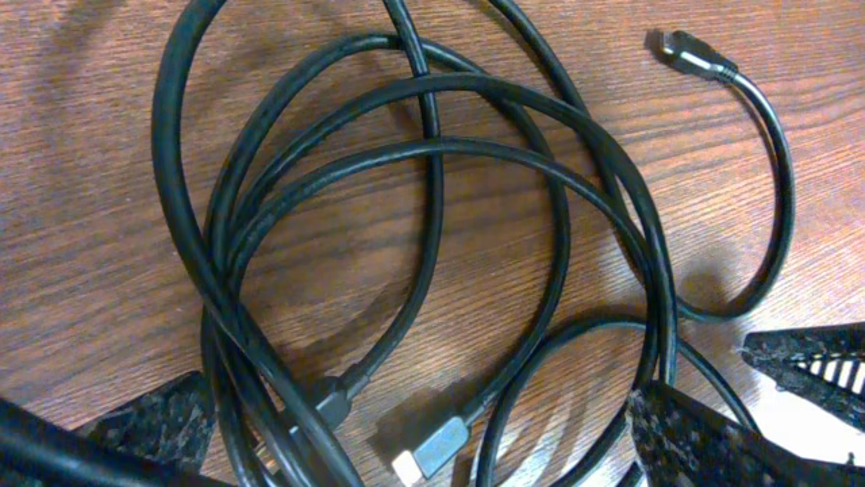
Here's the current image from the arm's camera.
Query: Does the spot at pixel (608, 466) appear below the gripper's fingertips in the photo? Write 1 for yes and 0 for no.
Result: 1.
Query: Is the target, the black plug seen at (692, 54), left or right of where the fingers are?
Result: The answer is right.
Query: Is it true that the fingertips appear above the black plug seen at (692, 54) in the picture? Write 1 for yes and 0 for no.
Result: 0.
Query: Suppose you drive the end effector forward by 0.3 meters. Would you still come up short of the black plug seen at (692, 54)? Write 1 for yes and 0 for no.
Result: 0
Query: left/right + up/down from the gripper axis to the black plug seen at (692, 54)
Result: Shift 0.121 meters to the right and 0.062 meters up.
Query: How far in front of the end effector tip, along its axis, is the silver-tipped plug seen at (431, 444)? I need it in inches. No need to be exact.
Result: 1 inch forward.
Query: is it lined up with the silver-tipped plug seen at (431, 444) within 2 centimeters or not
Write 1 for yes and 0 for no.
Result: 0
